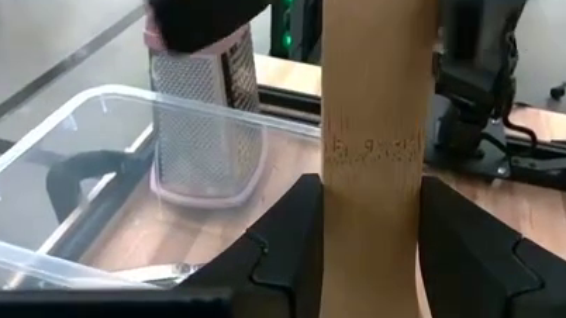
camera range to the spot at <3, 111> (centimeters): 208.5
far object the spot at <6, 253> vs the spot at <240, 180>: spot at <240, 180>
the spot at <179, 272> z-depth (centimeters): 46.4
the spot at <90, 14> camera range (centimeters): 281.8
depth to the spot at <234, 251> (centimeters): 7.2
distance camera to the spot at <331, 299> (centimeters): 10.2
